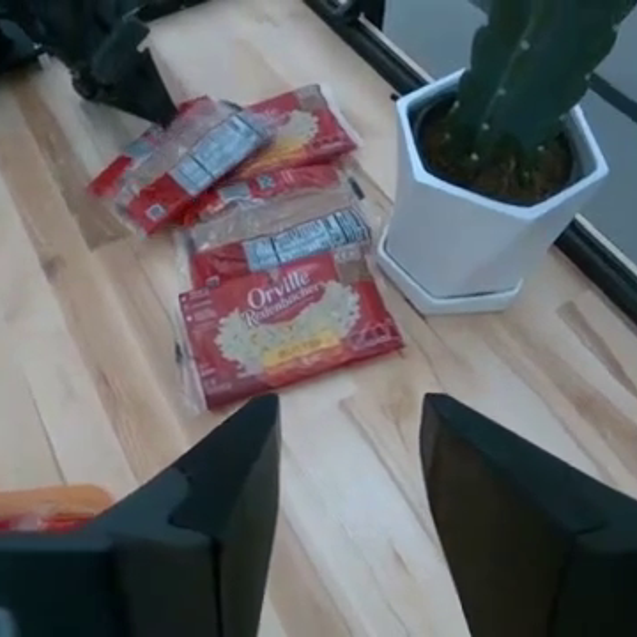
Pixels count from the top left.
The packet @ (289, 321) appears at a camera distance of forty-five centimetres.
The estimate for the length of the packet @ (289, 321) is sixteen centimetres.
